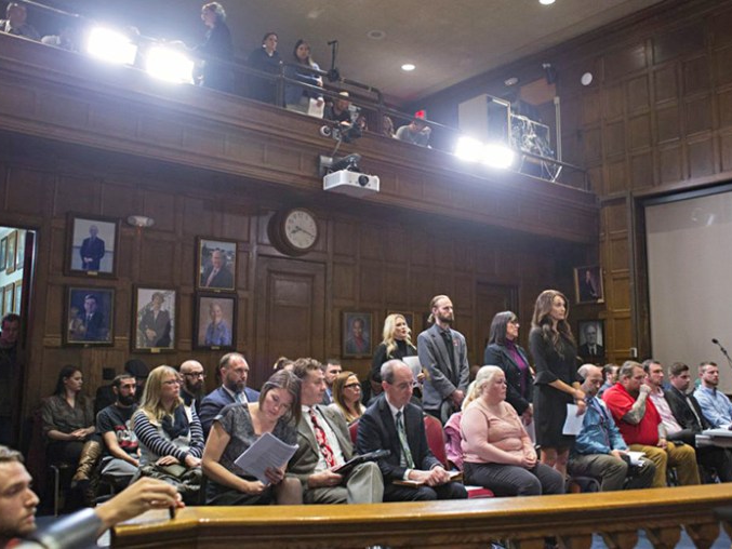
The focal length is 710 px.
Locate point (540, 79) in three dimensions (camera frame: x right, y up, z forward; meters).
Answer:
(2.93, 3.29, 11.92)

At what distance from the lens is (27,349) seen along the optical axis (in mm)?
6559

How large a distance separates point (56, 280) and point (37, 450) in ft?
5.18

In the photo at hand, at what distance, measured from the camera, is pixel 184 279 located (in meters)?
7.59

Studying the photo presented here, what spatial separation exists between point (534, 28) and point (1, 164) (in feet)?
26.3

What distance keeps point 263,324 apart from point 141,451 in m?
3.54

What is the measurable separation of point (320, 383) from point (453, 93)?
32.8 feet

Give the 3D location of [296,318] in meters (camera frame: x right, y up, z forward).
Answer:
(-0.83, -0.52, 8.49)

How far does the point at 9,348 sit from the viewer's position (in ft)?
21.8

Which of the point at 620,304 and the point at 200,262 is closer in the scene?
the point at 200,262

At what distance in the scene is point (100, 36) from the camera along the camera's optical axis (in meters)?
6.30

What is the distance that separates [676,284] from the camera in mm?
10291

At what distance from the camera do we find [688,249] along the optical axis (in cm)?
1024

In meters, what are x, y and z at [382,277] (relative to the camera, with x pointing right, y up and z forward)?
(0.21, -0.04, 9.38)

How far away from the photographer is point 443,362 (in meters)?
5.56

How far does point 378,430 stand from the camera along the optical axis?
404cm

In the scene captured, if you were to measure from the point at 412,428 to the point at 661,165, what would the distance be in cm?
787

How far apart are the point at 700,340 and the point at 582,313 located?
177 centimetres

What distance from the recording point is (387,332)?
19.8ft

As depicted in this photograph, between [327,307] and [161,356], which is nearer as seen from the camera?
[161,356]

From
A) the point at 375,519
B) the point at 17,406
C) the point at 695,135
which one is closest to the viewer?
the point at 375,519

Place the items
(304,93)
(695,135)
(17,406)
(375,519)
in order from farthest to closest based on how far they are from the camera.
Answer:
(695,135) → (304,93) → (17,406) → (375,519)
